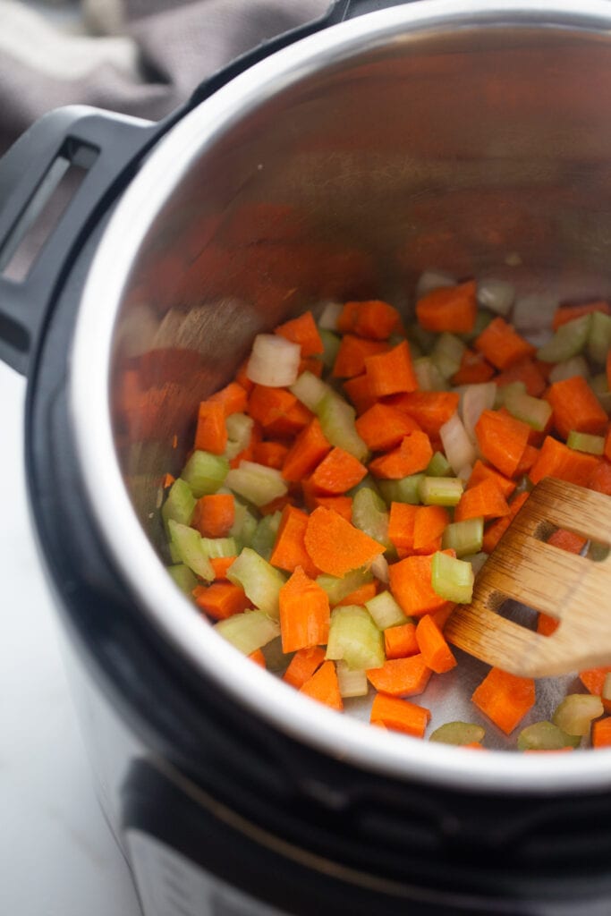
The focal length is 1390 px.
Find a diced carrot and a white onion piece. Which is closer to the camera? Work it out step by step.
Diced carrot: at (303, 613), depth ≈ 37.9 cm
White onion piece: at (457, 444), depth ≈ 42.0 cm
Compare the depths: 37.9 < 42.0
Closer to the camera: diced carrot
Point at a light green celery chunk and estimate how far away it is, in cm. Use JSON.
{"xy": [258, 580], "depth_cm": 38.5}
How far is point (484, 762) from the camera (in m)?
0.26
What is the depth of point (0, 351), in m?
0.31
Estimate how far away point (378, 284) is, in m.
0.43
